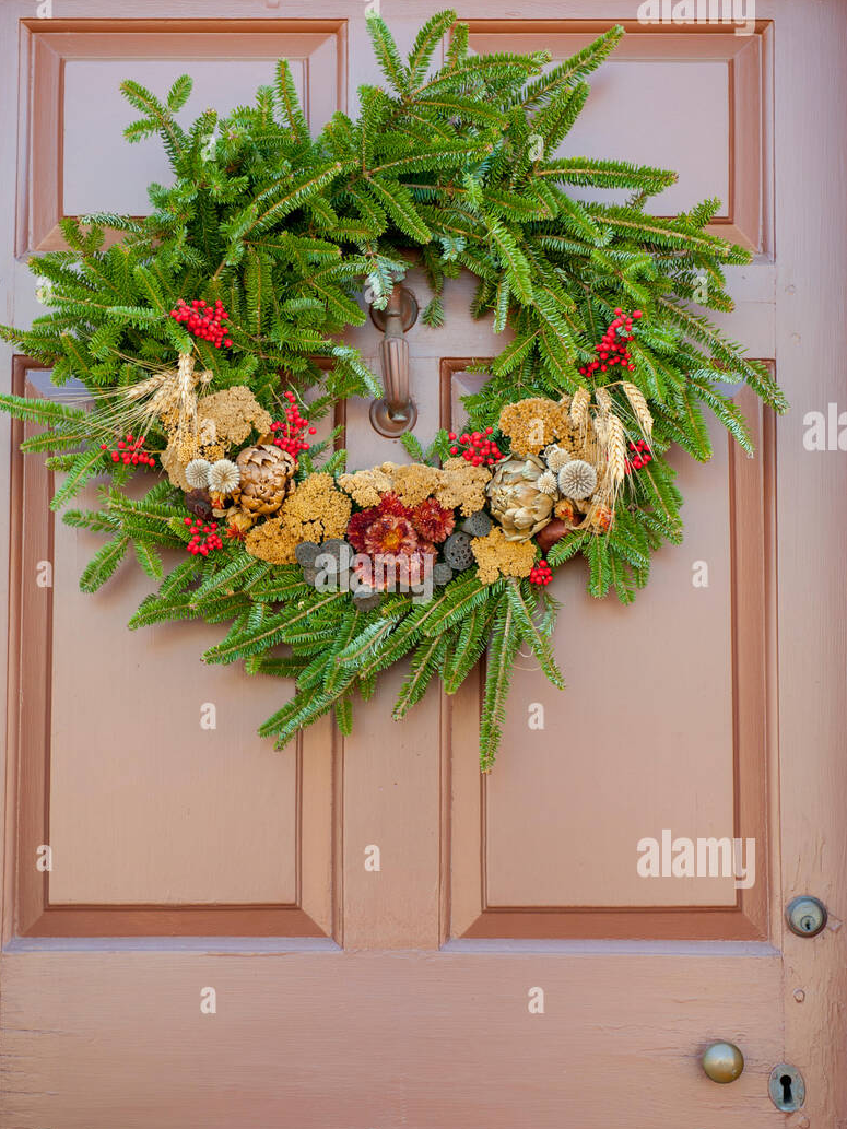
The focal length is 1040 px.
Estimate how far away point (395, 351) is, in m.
1.308
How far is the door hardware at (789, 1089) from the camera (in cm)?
129.5
